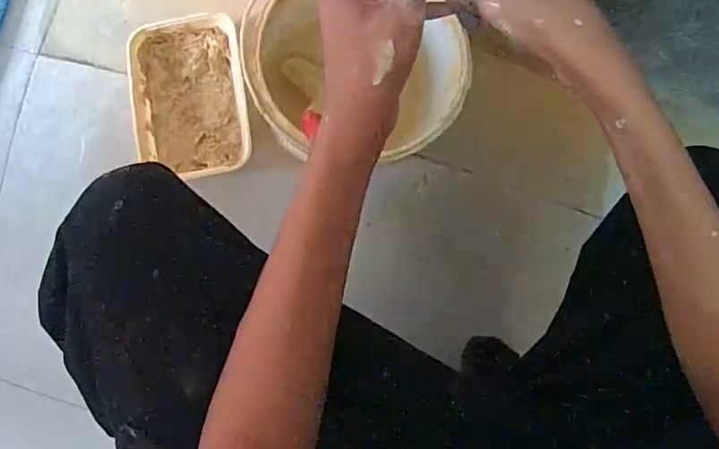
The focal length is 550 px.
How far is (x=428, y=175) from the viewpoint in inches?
26.41

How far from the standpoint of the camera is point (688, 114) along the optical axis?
530mm

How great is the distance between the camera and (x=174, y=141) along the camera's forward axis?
22.33 inches

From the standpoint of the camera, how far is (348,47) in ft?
0.962

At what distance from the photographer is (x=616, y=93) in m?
0.266

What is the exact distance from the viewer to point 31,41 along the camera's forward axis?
55.2 centimetres

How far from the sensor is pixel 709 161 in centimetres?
35.8

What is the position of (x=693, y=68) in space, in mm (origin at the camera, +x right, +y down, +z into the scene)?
(324, -158, 453)

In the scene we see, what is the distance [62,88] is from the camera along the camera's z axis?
0.563m

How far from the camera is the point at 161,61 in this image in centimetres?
55.8
